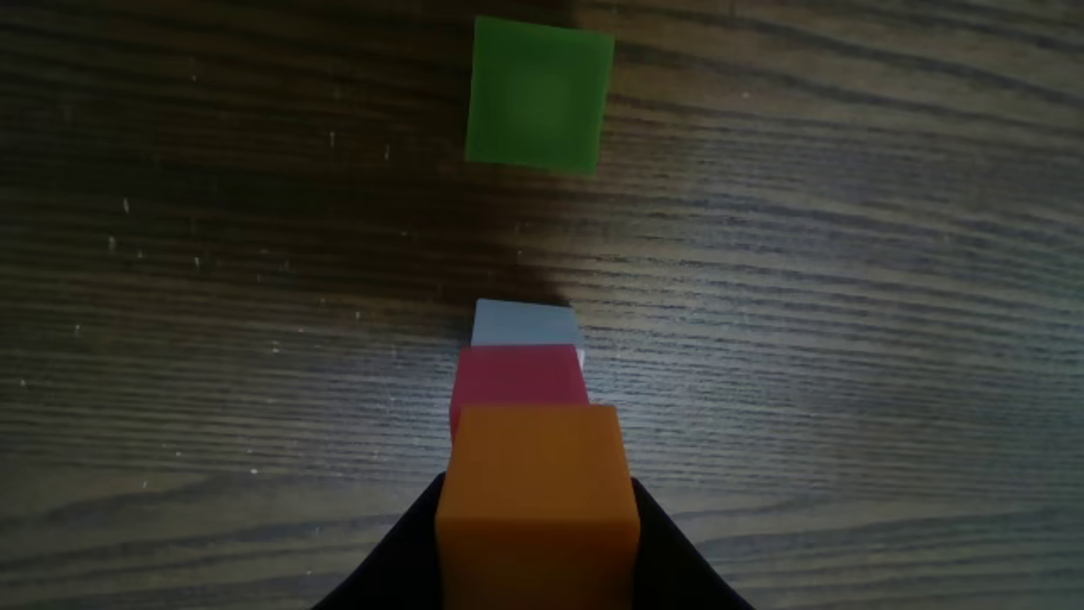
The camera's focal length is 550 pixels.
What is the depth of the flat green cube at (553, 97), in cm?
10.5
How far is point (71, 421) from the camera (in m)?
0.152
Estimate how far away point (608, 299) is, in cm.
14.7
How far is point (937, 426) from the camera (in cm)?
16.7
